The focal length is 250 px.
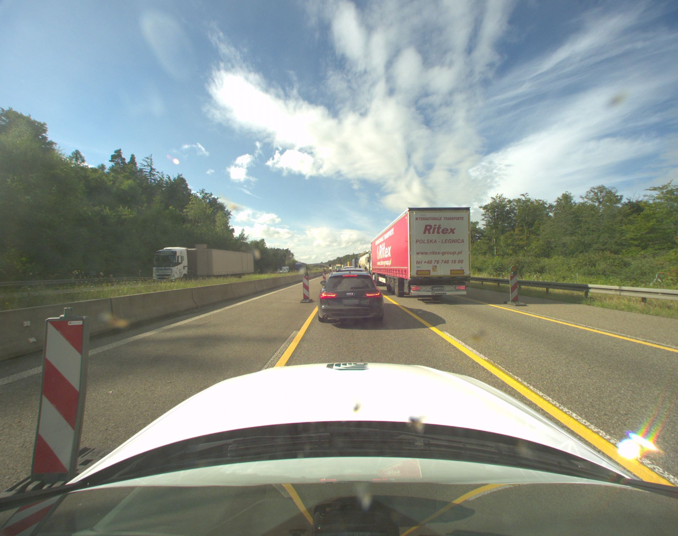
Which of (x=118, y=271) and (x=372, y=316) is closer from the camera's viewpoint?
(x=372, y=316)

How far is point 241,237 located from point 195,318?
7501 centimetres

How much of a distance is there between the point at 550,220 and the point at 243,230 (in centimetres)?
8177

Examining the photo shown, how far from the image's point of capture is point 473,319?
7.33m

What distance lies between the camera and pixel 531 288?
1438 cm

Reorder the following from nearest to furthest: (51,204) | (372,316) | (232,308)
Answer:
(372,316) < (232,308) < (51,204)

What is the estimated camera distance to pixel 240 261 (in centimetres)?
4118

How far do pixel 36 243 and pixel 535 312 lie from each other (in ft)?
115

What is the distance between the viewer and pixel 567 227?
54.5 metres

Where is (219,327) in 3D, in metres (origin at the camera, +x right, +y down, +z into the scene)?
(-3.28, 1.60, 6.72)

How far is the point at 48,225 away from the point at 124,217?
14207mm

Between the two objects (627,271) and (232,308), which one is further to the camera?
(627,271)

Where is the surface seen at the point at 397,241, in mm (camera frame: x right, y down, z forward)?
(2654, -1188, 12439)

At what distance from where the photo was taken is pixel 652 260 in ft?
54.6

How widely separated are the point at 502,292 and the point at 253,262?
2827 inches

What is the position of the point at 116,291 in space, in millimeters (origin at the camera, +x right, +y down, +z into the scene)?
(-6783, 744, 7562)

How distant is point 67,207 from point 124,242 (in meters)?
8.60

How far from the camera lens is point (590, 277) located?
53.1 feet

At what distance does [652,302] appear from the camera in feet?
27.4

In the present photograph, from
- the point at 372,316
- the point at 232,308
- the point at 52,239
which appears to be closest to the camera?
the point at 372,316

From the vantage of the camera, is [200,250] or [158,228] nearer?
[200,250]

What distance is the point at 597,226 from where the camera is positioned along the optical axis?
4897 cm

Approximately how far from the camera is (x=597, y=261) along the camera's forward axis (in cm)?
2041
